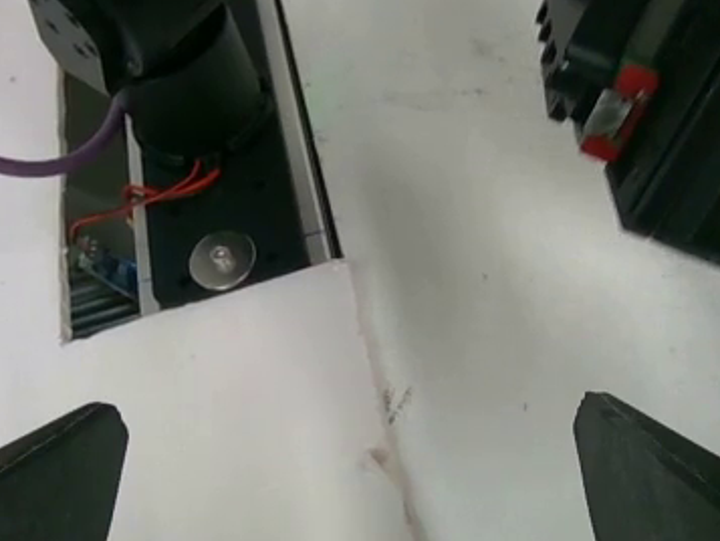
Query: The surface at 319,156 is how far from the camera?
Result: about 38.2 centimeters
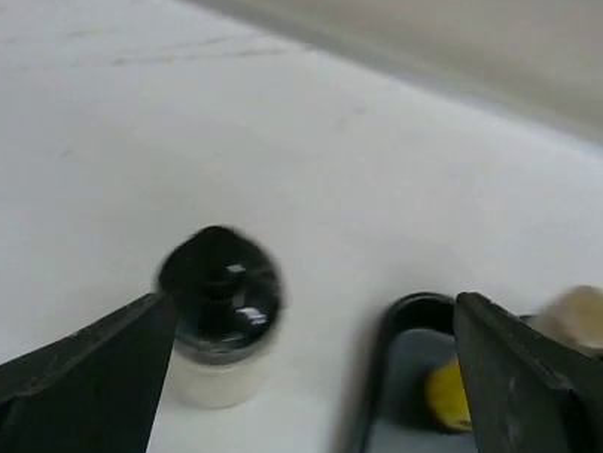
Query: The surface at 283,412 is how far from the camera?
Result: about 34.1 centimeters
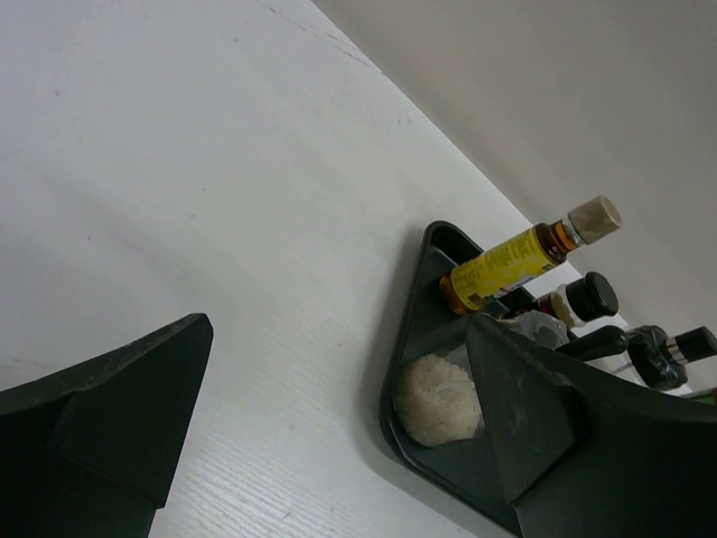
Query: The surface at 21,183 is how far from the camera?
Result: about 22.3 centimeters
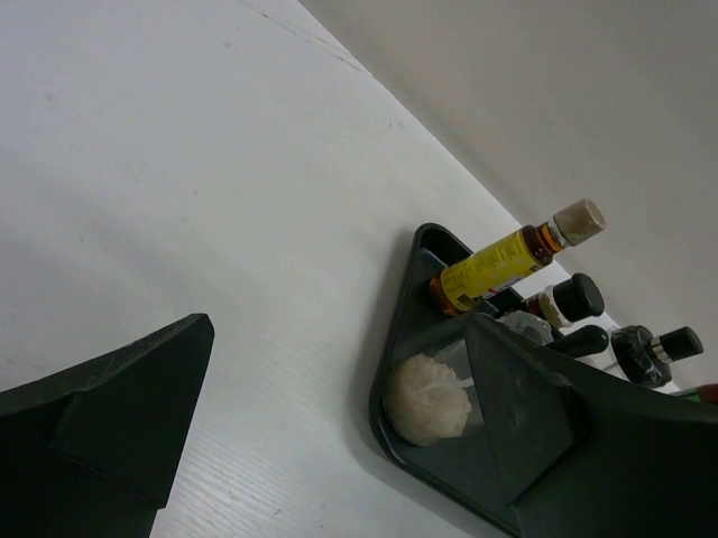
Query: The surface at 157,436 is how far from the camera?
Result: about 11.0 centimeters
